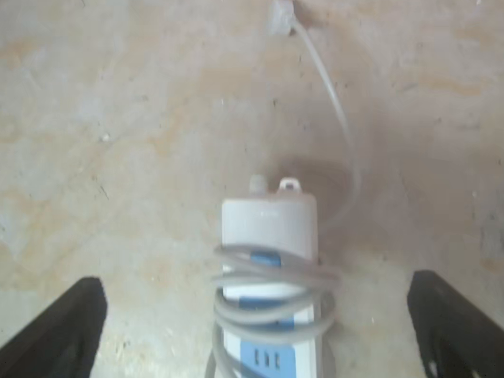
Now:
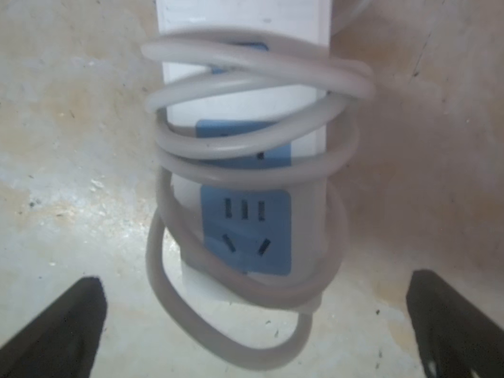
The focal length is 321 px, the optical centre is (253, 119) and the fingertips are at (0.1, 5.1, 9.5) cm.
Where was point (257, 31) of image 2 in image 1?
[274, 248]
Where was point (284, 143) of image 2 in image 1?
[290, 315]
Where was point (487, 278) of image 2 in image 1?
out of view
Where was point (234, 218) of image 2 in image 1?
[260, 365]
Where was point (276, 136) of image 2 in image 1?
[285, 311]
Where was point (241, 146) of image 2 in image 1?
[265, 317]
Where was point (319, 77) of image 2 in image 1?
[305, 280]
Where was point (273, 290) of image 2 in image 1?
out of view
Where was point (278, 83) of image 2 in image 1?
[284, 281]
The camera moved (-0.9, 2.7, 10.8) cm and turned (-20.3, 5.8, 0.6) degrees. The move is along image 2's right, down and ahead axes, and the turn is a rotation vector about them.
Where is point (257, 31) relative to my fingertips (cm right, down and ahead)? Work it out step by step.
Same point in image 1: (274, 248)
Lens distortion: small, but non-square pixels can throw off triangulation
Depth: about 10.5 cm
Right of the camera: about 0.1 cm
Down from the camera: about -2.7 cm
Offset = (right, down, depth) - fingertips = (0.1, -2.7, 10.5) - (0.1, 5.1, 9.5) = (0.0, -7.8, 1.0) cm
Between the fingers? no
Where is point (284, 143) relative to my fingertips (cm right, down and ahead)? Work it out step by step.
Same point in image 1: (290, 315)
Lens distortion: small, but non-square pixels can throw off triangulation
Depth: about 10.4 cm
Right of the camera = (x - centre x) * depth / focal length = (284 - 253) * 10.4 / 321 = 1.0 cm
Down from the camera = (y - centre y) * depth / focal length = (143 - 119) * 10.4 / 321 = 0.8 cm
Offset = (right, down, depth) - fingertips = (1.0, 0.8, 10.4) - (0.1, 5.1, 9.5) = (0.9, -4.3, 0.9) cm
Between the fingers? no
